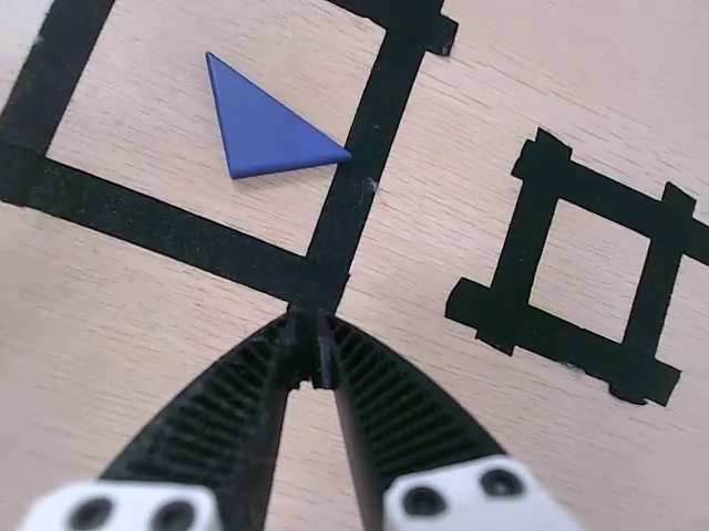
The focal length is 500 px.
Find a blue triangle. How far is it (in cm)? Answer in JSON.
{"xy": [267, 127], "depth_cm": 19.0}
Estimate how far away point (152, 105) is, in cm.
19.0
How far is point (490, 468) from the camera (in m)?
0.081
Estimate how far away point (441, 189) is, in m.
0.212
